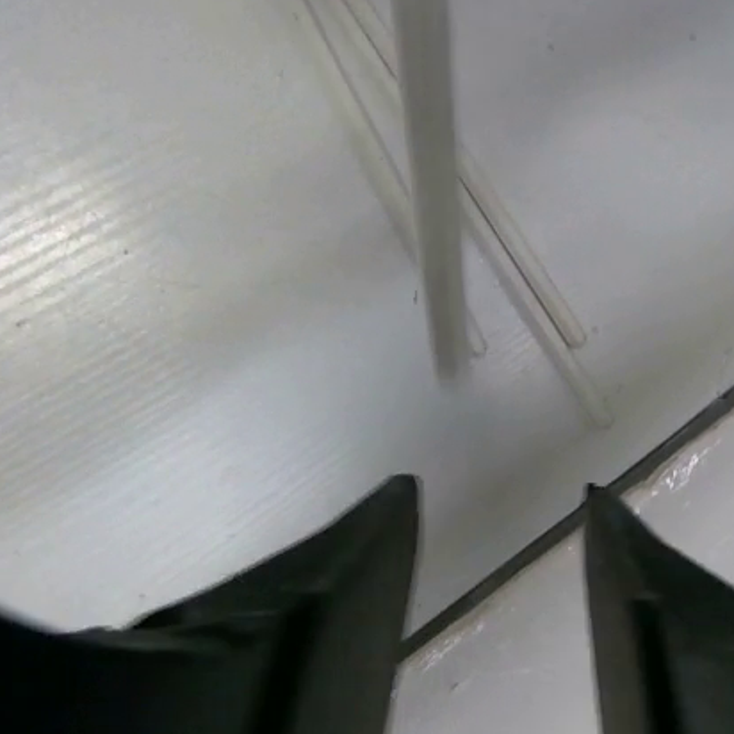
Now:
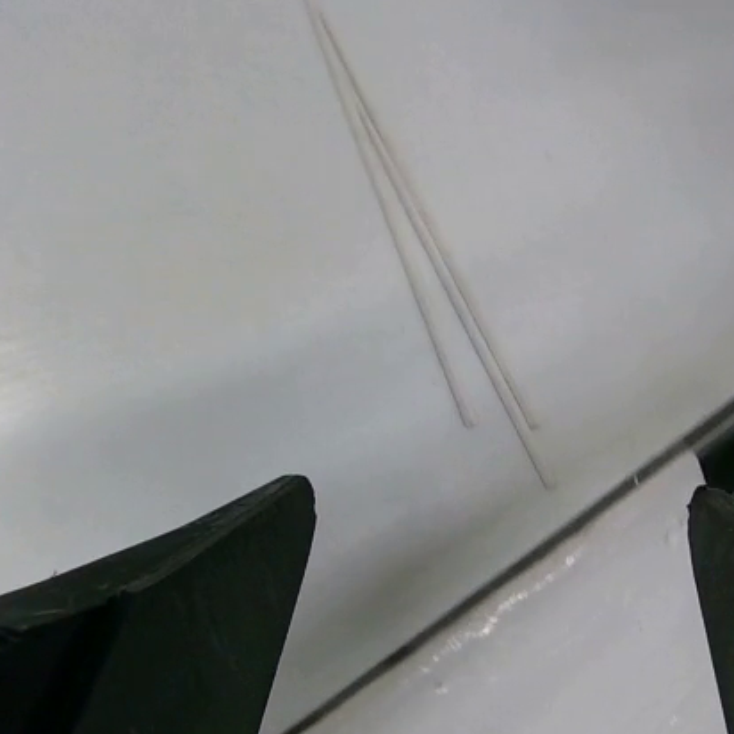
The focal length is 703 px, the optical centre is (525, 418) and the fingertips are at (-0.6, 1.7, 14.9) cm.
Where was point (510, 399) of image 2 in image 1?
[535, 309]
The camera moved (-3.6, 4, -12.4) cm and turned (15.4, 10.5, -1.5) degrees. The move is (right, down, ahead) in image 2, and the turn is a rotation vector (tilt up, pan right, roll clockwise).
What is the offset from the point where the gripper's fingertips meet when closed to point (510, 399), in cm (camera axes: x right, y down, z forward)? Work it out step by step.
Match in image 1: (535, 309)
Lens distortion: small
Corrected for the turn = (535, 309) rotated by (-15.4, -10.5, 1.5) degrees = (405, 498)
Shift in x = 405 - 510 = -105 px
Pixels from centre = 405 - 525 = -120 px
Depth = (focal length × move right - pixels from centre × move ahead) / shift = (703 × (-3.6) - (-120) × (-12.4)) / (-105) = (-2530.8 - 1488) / (-105) = -4018.8 / (-105) = 38.3 cm
Right of the camera = (x - centre x) × depth / focal length = (510 - 525) × 38.3 / 703 = -0.8 cm
Down from the camera = (y - centre y) × depth / focal length = (399 - 418) × 38.3 / 703 = -1.0 cm
Offset = (right, down, depth) - fingertips = (-0.8, -1.0, 38.3) - (-0.6, 1.7, 14.9) = (-0.2, -2.7, 23.4) cm
Between the fingers? no
